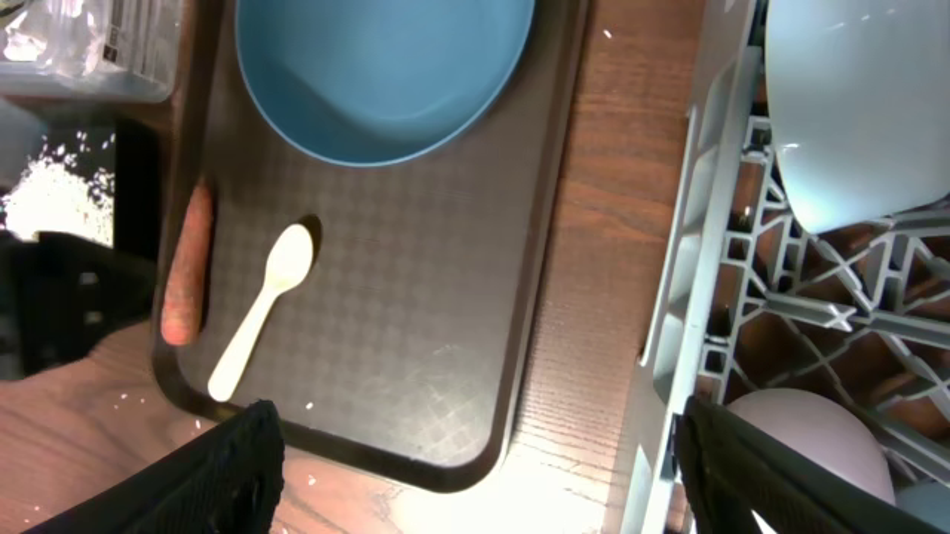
Align with the white bowl at 860,103: left or right? -> right
Range to the white bowl at 860,103? -> about 171 millimeters
How far do you have to raise or lower the gripper, in its own frame, to point straight at the white bowl at 860,103? -> up 53 millimeters
